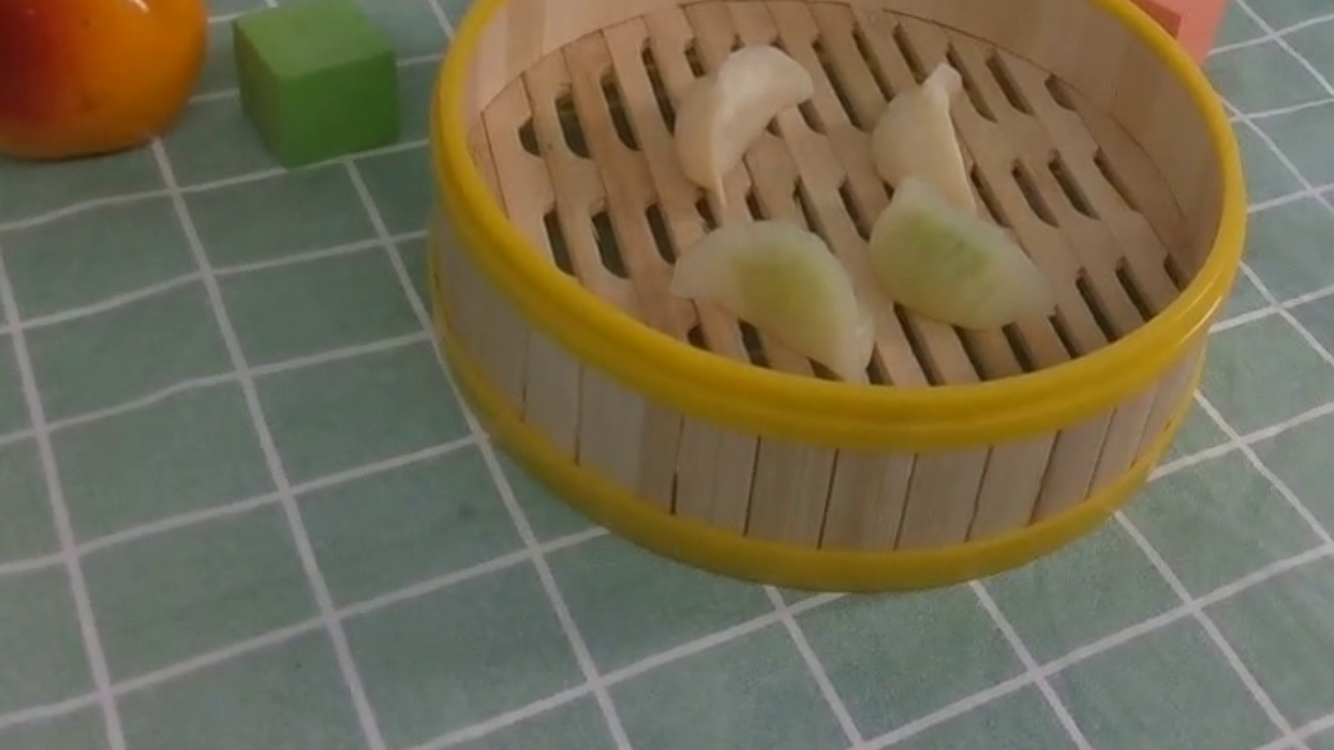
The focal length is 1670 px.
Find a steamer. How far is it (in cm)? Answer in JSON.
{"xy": [833, 394], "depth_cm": 37.5}
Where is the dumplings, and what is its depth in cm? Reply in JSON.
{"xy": [780, 281], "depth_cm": 42.7}
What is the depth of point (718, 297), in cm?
43.4
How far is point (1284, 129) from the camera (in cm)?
62.2
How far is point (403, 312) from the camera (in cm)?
46.9
